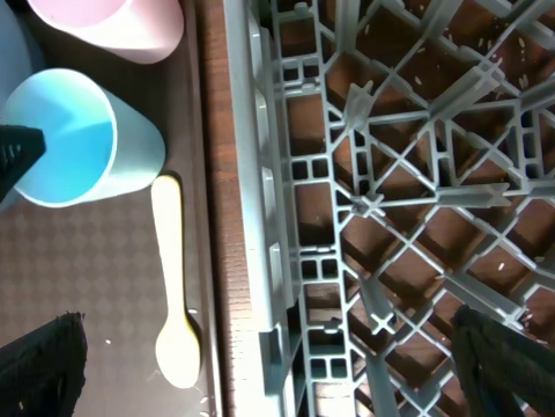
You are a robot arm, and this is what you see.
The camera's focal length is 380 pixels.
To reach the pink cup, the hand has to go left.
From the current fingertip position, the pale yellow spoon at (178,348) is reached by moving 6.2 centimetres to the left, 13.9 centimetres down and 13.6 centimetres forward.
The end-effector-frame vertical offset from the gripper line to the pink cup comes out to 7.5 centimetres up.
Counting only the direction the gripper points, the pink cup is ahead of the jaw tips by 17.1 centimetres.
